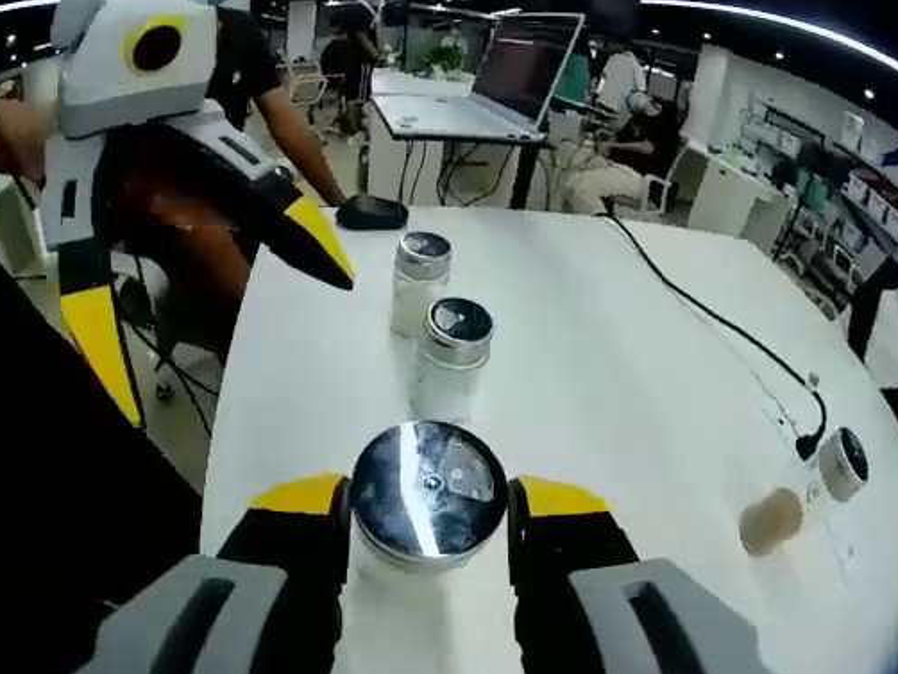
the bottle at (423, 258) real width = 41 millimeters.
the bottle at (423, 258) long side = 94 millimeters.
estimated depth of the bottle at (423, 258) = 292 millimeters.
